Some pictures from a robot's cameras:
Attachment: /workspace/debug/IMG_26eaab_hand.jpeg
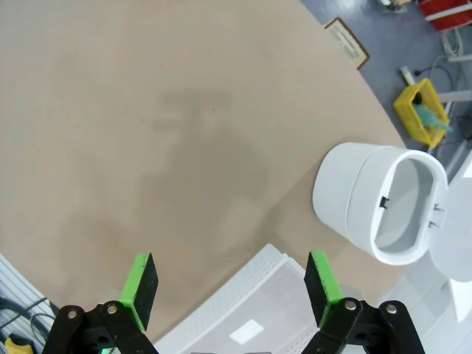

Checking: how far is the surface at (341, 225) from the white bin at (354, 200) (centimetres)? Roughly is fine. roughly 4 cm
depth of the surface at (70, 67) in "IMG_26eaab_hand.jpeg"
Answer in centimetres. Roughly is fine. roughly 28 cm
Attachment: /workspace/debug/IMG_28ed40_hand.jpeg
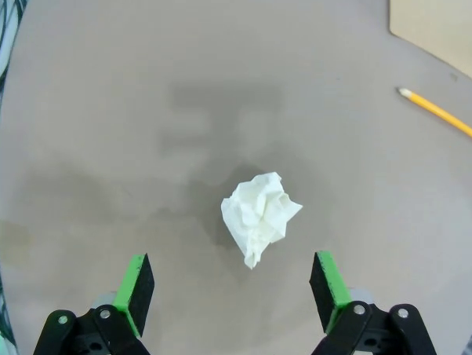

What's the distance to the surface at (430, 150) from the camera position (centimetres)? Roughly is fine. roughly 22 cm
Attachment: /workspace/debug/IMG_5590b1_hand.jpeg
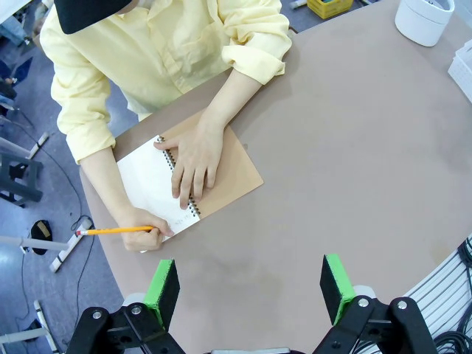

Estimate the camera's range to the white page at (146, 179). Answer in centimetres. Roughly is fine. roughly 54 cm
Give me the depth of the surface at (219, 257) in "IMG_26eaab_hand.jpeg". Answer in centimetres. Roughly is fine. roughly 37 cm
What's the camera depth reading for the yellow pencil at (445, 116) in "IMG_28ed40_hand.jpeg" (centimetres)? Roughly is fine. roughly 21 cm
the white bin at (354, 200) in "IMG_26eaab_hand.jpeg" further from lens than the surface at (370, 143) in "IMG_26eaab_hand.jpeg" no
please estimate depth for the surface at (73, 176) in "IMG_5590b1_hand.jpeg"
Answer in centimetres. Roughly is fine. roughly 165 cm
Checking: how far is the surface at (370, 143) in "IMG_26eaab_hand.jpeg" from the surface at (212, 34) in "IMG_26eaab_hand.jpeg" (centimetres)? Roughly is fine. roughly 28 cm
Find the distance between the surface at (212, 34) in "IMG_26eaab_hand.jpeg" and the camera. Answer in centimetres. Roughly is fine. roughly 30 cm
